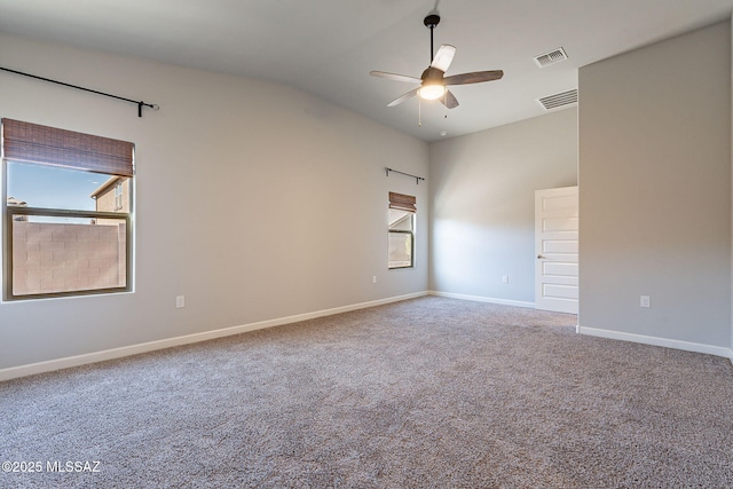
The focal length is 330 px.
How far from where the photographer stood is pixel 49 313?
2893mm

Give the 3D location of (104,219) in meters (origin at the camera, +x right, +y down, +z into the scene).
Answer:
(-2.57, -0.25, 3.25)

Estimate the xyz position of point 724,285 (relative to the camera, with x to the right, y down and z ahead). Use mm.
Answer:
(3520, 405, 3250)

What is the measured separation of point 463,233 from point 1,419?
6297mm

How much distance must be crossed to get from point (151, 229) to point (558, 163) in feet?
19.2

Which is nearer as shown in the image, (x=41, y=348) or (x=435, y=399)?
(x=435, y=399)

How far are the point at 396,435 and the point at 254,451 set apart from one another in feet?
2.56

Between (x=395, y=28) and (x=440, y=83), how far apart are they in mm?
753

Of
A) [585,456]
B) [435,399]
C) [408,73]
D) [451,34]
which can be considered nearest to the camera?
[585,456]

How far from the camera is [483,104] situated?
16.6 ft

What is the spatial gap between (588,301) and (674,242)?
1045 millimetres

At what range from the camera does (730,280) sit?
3215 mm

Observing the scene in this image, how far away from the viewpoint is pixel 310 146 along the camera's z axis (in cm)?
485

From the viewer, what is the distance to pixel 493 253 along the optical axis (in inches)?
242

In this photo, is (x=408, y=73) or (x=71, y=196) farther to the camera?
(x=408, y=73)

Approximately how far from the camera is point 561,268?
532 cm

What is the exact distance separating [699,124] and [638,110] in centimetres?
55

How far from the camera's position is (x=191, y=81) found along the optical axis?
371 centimetres

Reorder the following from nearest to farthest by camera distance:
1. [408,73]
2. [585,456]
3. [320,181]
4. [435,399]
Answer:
[585,456]
[435,399]
[408,73]
[320,181]

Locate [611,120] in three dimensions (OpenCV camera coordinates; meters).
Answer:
(2.84, -1.44, 3.84)

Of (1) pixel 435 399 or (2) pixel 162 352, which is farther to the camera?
(2) pixel 162 352

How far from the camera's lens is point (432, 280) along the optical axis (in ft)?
23.2

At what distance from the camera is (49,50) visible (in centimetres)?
290
